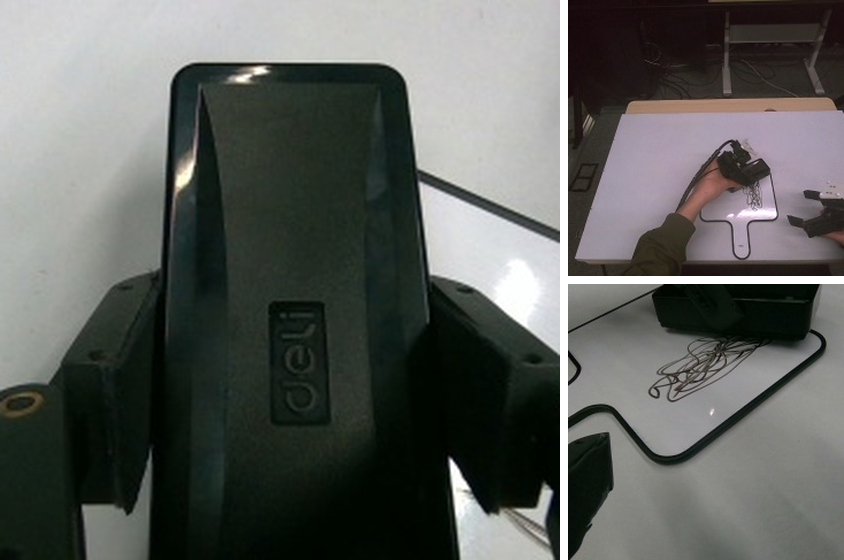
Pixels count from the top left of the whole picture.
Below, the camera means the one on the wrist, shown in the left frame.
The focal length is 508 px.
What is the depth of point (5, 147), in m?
0.153
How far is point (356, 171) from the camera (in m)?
0.090
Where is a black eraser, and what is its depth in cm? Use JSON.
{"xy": [293, 315], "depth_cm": 8.2}
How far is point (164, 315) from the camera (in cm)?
8.3
